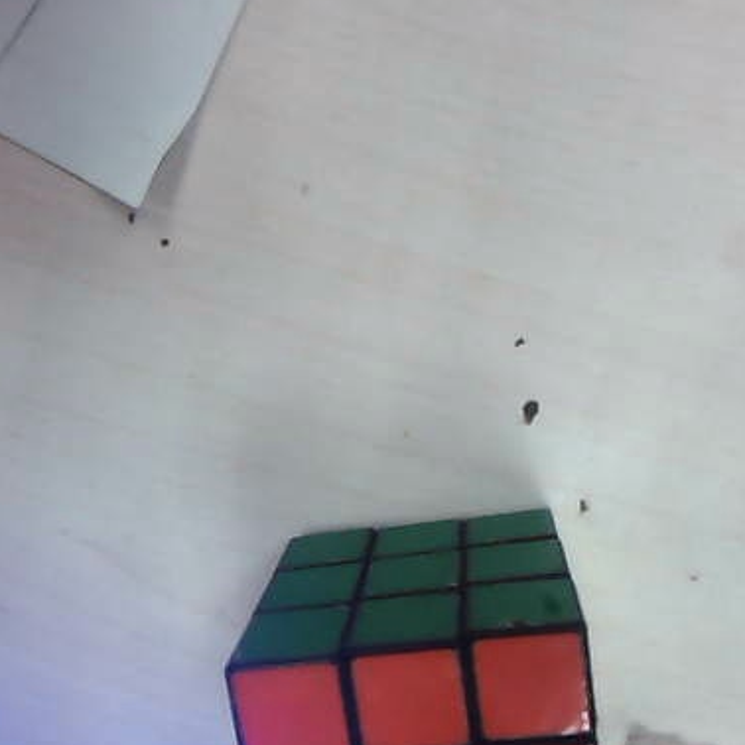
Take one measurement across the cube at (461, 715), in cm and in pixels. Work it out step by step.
True size ≈ 5.7 cm
Edges: (236, 738), (591, 702)
Size in pixels = √((591 − 236)² + (738 − 702)²) = 357 px
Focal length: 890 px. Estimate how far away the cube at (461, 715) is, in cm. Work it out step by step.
Distance from the camera = focal length × true size ÷ size in pixels = 890 × 5.7 ÷ 357 = 14.2 cm
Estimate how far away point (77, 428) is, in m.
0.20
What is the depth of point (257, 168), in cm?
18.1
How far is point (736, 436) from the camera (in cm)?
18.6
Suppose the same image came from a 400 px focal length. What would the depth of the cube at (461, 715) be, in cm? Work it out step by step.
Distance from the camera = focal length × true size ÷ size in pixels = 400 × 5.7 ÷ 357 = 6.4 cm
